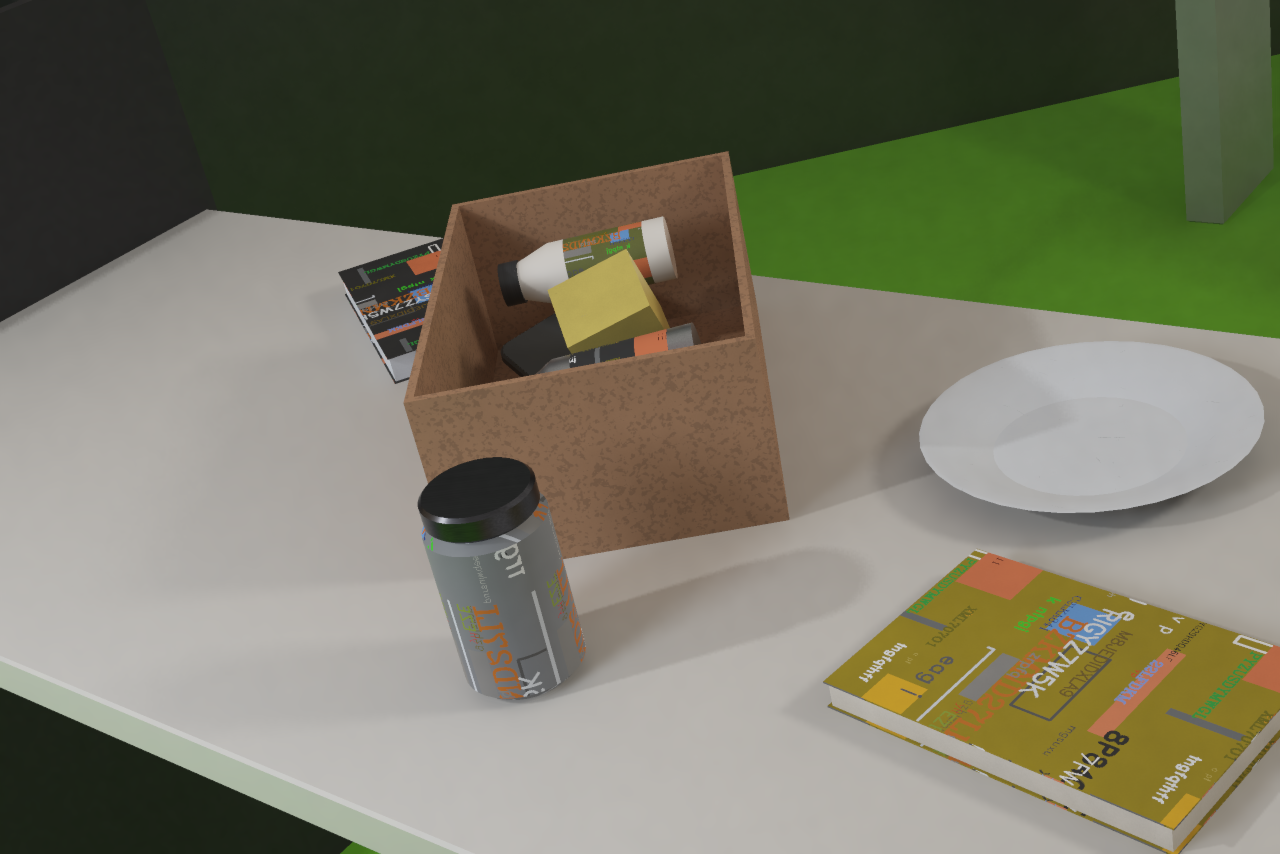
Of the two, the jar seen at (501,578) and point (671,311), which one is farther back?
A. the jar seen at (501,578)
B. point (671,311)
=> B. point (671,311)
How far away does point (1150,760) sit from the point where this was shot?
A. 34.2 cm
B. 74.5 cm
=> B. 74.5 cm
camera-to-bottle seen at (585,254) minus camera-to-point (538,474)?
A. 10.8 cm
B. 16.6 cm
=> B. 16.6 cm
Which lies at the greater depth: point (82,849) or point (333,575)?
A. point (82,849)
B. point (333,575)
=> A. point (82,849)
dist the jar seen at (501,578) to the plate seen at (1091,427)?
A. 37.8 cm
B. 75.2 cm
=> A. 37.8 cm
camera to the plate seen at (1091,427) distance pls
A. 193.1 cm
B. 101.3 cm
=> B. 101.3 cm
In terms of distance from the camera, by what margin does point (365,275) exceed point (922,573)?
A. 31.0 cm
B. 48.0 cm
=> B. 48.0 cm
